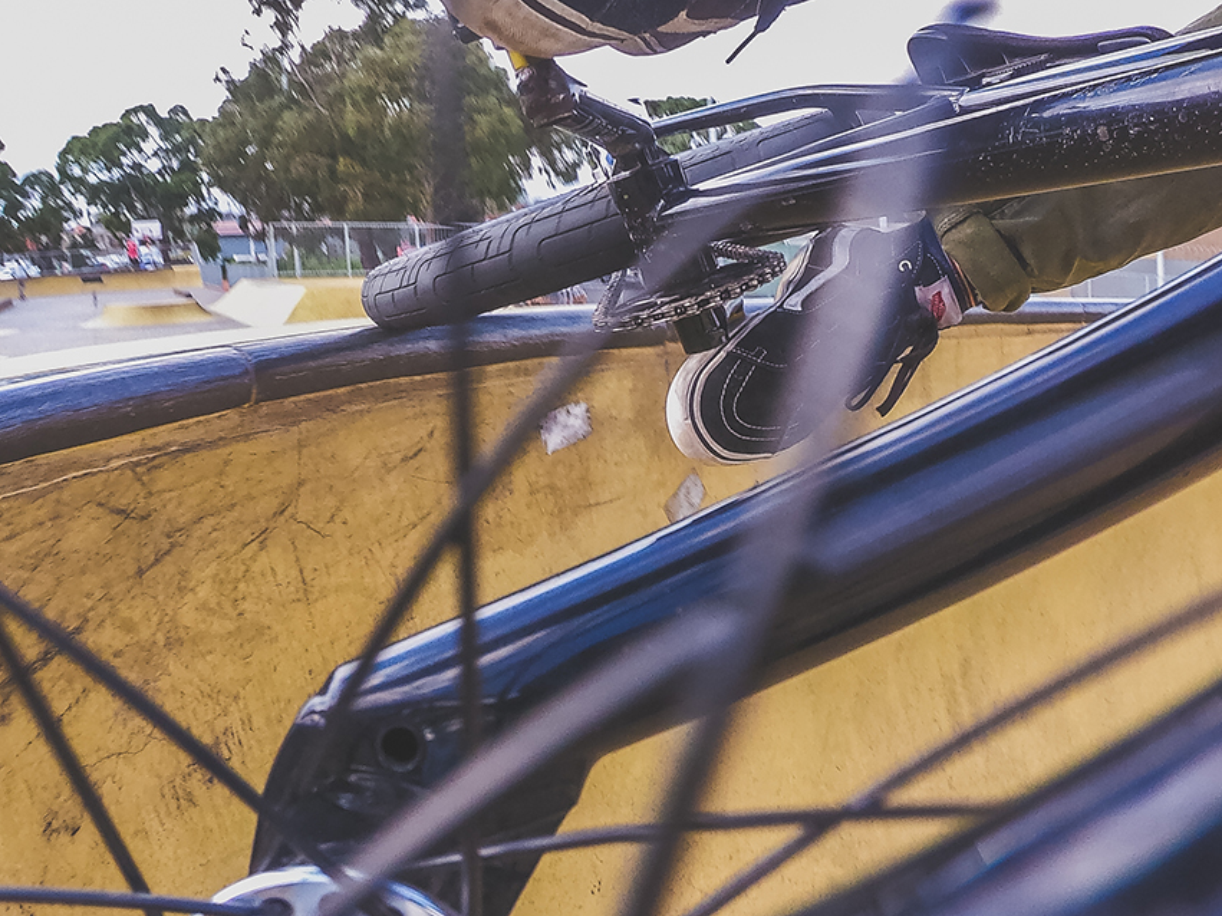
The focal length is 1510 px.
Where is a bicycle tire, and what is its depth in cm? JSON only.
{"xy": [549, 243], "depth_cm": 82.3}
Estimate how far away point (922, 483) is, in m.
0.66
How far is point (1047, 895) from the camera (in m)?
0.27
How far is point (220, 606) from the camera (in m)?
1.14
